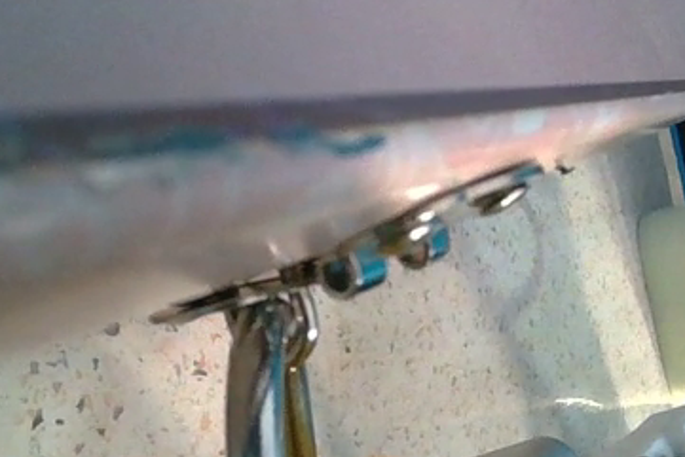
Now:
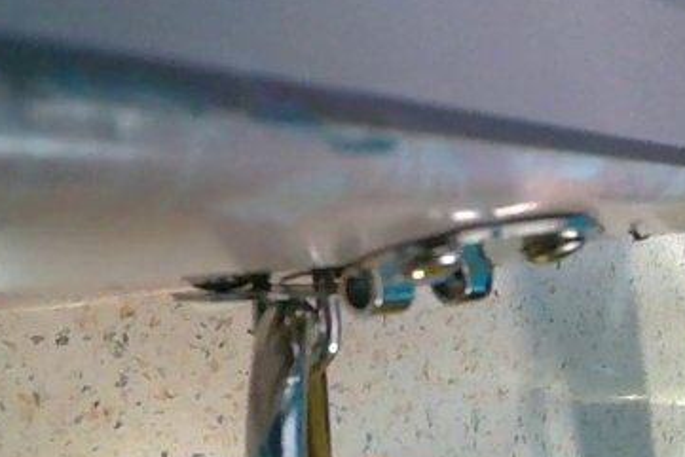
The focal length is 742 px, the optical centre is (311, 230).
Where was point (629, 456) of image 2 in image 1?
out of view
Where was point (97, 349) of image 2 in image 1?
out of view
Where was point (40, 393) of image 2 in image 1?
out of view
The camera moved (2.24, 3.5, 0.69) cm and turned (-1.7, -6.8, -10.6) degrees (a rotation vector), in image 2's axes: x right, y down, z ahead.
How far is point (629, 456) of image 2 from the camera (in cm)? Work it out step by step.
In image 1: out of view, so can't triangulate
Depth ≈ 32.9 cm
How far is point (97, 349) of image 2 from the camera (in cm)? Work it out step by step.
In image 1: out of view, so can't triangulate
Depth ≈ 14.5 cm
